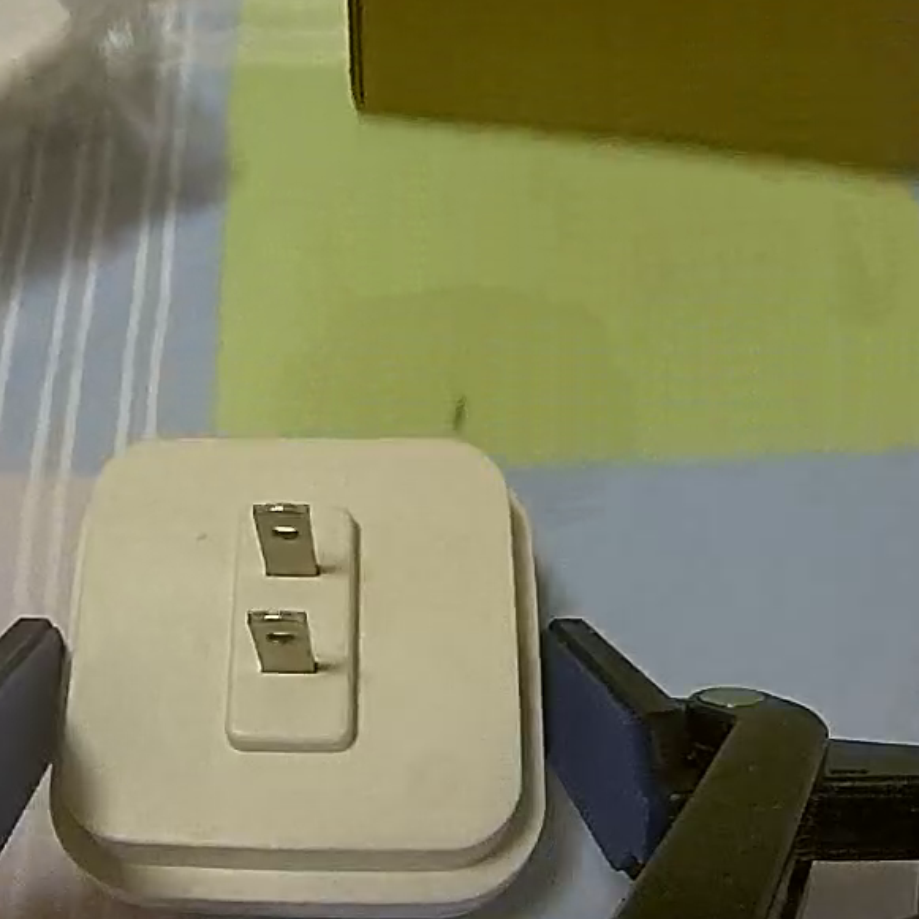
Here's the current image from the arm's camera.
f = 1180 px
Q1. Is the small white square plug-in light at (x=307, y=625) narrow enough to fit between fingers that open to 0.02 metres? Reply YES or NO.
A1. NO

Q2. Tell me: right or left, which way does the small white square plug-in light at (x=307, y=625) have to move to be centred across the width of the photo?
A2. Right

